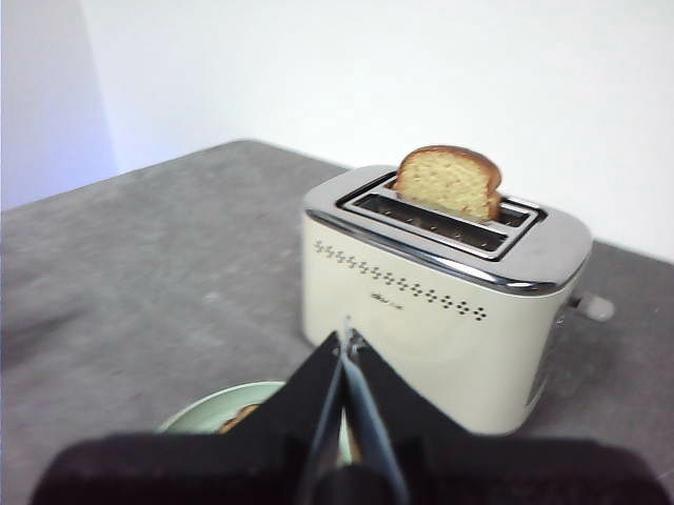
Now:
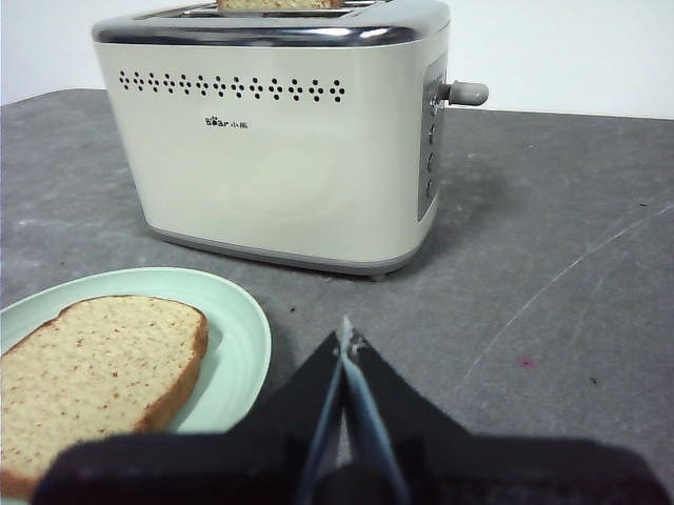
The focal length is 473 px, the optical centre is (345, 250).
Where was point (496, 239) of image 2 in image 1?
[597, 424]
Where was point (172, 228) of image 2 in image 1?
hidden
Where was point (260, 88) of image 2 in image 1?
[419, 291]
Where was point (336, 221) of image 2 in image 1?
[456, 393]
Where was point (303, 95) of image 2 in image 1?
[452, 307]
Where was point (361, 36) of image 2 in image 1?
[507, 284]
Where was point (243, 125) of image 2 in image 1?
[399, 308]
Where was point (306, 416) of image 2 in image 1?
on the gripper
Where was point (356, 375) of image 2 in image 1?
on the gripper
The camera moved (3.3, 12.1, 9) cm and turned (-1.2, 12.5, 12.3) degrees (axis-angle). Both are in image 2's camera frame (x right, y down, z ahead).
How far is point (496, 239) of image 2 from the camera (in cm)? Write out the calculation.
Match in image 1: (597, 424)
Lens distortion: small
Without the rotation = (597, 424) rotated by (1.2, -12.5, -12.3) degrees = (502, 356)
Disparity in y = 356 - 239 = 117 px
Pixels from centre = 356 - 250 = 106 px
Depth = (focal length * move down - pixels from centre * move ahead) / disparity = (473 * 12.1 - 106 * 9) / 117 = (5723.3 - 954) / 117 = 4769.3 / 117 = 40.8 cm
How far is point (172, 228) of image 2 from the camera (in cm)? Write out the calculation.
Match in image 1: hidden, so can't triangulate
Depth by eye ~ 39.7 cm
